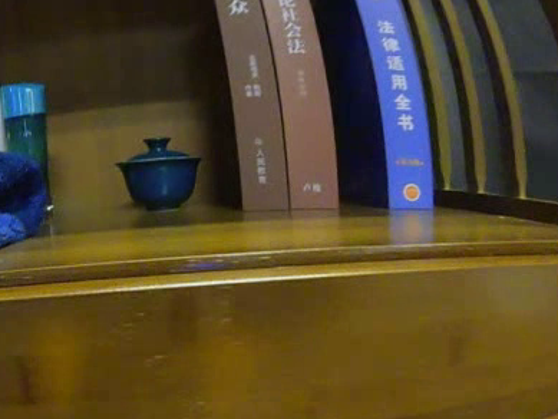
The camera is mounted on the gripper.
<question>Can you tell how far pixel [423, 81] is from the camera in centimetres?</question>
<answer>39.2</answer>
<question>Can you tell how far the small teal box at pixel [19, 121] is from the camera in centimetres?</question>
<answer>33.6</answer>
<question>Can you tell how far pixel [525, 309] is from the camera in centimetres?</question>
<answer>16.9</answer>
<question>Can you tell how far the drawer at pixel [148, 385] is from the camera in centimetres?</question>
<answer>13.3</answer>
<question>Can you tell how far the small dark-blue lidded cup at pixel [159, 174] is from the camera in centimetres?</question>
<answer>37.2</answer>
